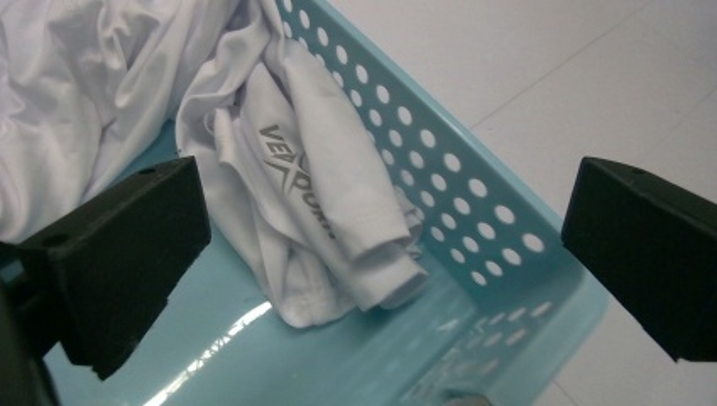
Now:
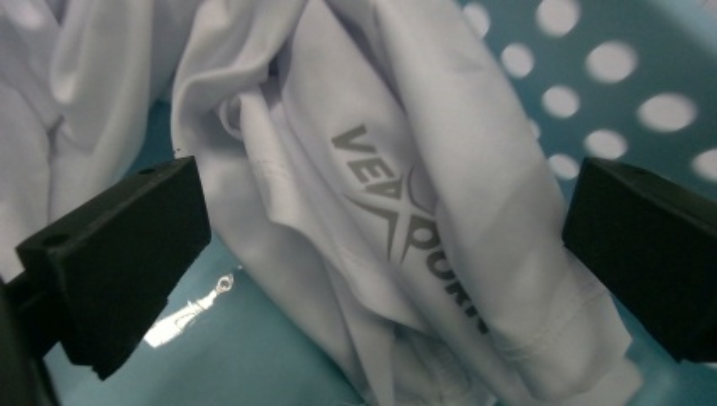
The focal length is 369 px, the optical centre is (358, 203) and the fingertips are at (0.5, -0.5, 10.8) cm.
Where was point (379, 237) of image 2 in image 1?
[278, 181]
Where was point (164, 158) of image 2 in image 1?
[167, 156]
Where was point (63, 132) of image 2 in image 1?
[111, 129]
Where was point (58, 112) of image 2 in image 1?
[113, 116]
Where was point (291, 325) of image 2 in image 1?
[227, 249]
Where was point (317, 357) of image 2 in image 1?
[241, 267]
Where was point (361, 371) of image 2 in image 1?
[264, 272]
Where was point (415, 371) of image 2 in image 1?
[297, 273]
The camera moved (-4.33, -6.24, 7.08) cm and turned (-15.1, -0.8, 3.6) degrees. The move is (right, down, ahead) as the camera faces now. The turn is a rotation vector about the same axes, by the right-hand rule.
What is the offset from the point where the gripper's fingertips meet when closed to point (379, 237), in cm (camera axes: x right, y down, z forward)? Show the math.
In image 1: (278, 181)
Lens distortion: small
With the camera's turn undone = (278, 181) rotated by (15.1, 0.8, -3.6) degrees = (275, 85)
Shift in y = 85 - 237 = -152 px
Pixels from centre = 85 - 203 = -118 px
Depth = (focal length * move down - pixels from centre * move ahead) / shift = (369 * (-6.24) - (-118) * 7.08) / (-152) = (-2302.56 - (-835.44)) / (-152) = -1467.12 / (-152) = 9.7 cm
Right of the camera = (x - centre x) * depth / focal length = (379 - 358) * 9.7 / 369 = 0.6 cm
Down from the camera = (y - centre y) * depth / focal length = (237 - 203) * 9.7 / 369 = 0.9 cm
From the fingertips = (right, down, depth) - fingertips = (0.6, 0.9, 9.7) - (0.5, -0.5, 10.8) = (0.1, 1.4, -1.1) cm
Would the fingertips close on that exact spot? yes
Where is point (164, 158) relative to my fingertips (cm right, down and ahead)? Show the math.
In image 1: (167, 156)
Lens distortion: small
With the camera's turn undone = (167, 156) rotated by (15.1, 0.8, -3.6) degrees = (155, 65)
Shift in y = 65 - 158 = -93 px
Pixels from centre = 65 - 203 = -138 px
Depth = (focal length * move down - pixels from centre * move ahead) / shift = (369 * (-6.24) - (-138) * 7.08) / (-93) = (-2302.56 - (-977.04)) / (-93) = -1325.52 / (-93) = 14.3 cm
Right of the camera = (x - centre x) * depth / focal length = (164 - 358) * 14.3 / 369 = -7.5 cm
Down from the camera = (y - centre y) * depth / focal length = (158 - 203) * 14.3 / 369 = -1.7 cm
From the fingertips = (right, down, depth) - fingertips = (-7.5, -1.7, 14.3) - (0.5, -0.5, 10.8) = (-8.0, -1.2, 3.5) cm
Would the fingertips close on that exact spot? no
